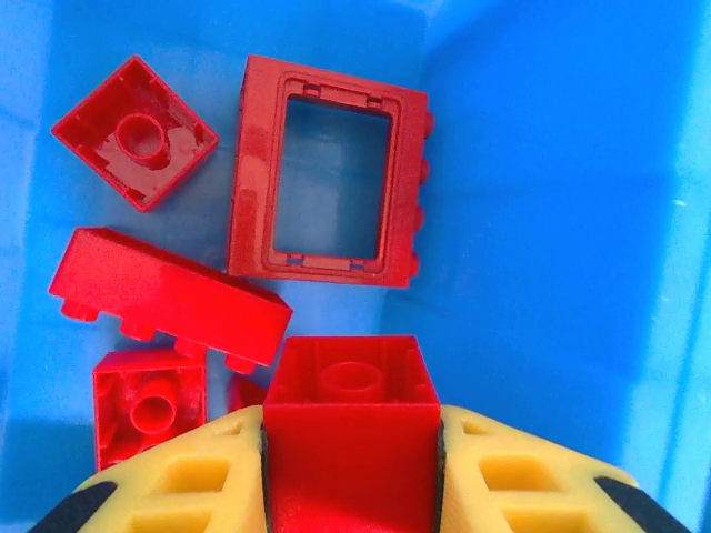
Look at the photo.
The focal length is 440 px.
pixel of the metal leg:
Not in the image
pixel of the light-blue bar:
Can't see any light-blue bar
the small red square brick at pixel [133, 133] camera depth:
0.127m
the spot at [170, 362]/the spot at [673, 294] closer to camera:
The spot at [673, 294]
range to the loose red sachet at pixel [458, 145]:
Not in frame
